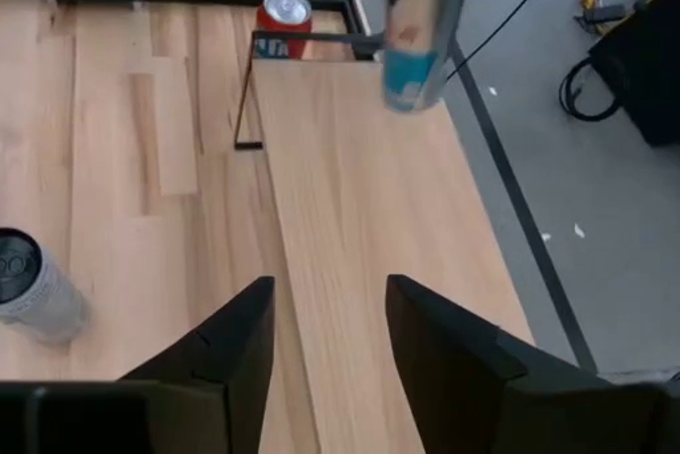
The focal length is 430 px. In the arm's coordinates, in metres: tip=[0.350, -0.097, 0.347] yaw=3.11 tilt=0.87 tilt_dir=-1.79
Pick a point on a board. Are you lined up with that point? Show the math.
Board: at (365, 175)
Spot straight below the gripper: (226, 405)
Gap right in the picture ≈ 0.097 m
Gap up in the picture ≈ 0.181 m
Picture right, in the arm's axes = (cos(yaw), sin(yaw)) = (cos(3.11), sin(3.11)) = (-1.000, 0.032)
Picture up, in the arm's axes = (-sin(yaw), cos(yaw)) = (-0.032, -1.000)
Move = gap right × picture right + gap up × picture up = 0.097 × (-1.000, 0.032) + 0.181 × (-0.032, -1.000) = (-0.103, -0.178) m
Goal = tip + move = (0.350, -0.097) + (-0.103, -0.178) = (0.247, -0.275) m
Length of the move = √((-0.103)² + (-0.178)²) = 0.206 m
Lined up (within 0.02 m)? 0.206 ≥ 0.02, so no
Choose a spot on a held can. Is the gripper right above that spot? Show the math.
Held can: at (418, 47)
Spot straight below the gripper: (226, 405)
Gap right in the picture ≈ 0.107 m
Gap up in the picture ≈ 0.232 m
Picture right, in the arm's axes = (cos(yaw), sin(yaw)) = (cos(3.11), sin(3.11)) = (-1.000, 0.032)
Picture up, in the arm's axes = (-sin(yaw), cos(yaw)) = (-0.032, -1.000)
Move = gap right × picture right + gap up × picture up = 0.107 × (-1.000, 0.032) + 0.232 × (-0.032, -1.000) = (-0.114, -0.229) m
Goal = tip + move = (0.350, -0.097) + (-0.114, -0.229) = (0.236, -0.326) m
Length of the move = √((-0.114)² + (-0.229)²) = 0.256 m
Lined up (within 0.02 m)? 0.256 ≥ 0.02, so no
